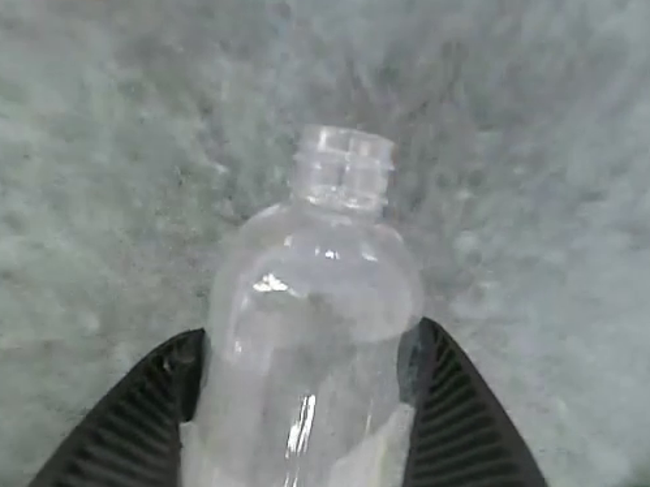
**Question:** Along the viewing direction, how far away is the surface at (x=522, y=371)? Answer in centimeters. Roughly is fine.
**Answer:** 24

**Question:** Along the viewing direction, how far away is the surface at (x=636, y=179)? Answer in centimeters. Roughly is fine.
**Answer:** 23

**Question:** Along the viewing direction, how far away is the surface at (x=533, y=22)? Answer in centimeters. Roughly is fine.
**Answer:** 21

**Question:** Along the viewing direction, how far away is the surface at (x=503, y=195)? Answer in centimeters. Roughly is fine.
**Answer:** 22

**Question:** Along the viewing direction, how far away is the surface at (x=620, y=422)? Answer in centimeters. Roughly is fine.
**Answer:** 25

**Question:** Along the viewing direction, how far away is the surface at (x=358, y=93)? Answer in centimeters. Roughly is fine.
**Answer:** 20

